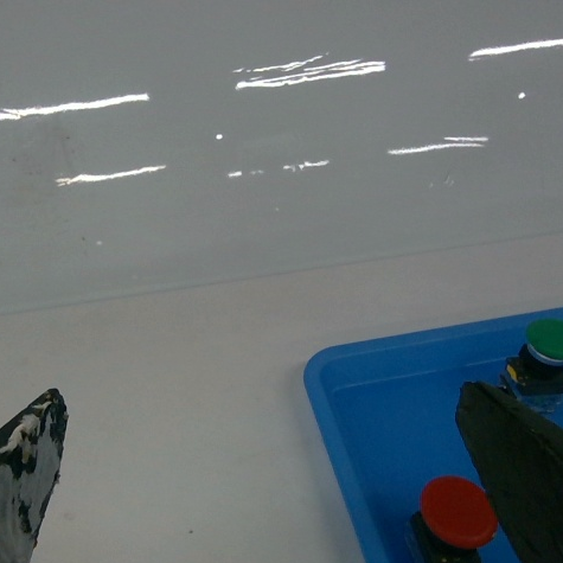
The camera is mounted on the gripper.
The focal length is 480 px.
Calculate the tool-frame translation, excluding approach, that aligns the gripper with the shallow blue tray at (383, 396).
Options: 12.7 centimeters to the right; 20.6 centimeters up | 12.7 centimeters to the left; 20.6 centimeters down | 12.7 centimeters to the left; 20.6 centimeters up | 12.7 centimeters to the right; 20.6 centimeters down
12.7 centimeters to the right; 20.6 centimeters down

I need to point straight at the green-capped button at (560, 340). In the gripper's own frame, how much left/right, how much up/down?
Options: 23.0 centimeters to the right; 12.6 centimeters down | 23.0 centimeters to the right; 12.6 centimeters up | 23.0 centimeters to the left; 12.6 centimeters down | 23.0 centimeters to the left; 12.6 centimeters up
23.0 centimeters to the right; 12.6 centimeters down

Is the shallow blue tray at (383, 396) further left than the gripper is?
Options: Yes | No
No

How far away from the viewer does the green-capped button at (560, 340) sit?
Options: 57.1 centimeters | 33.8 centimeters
33.8 centimeters

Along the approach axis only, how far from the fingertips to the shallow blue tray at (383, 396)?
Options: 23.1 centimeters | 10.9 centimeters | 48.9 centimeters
23.1 centimeters

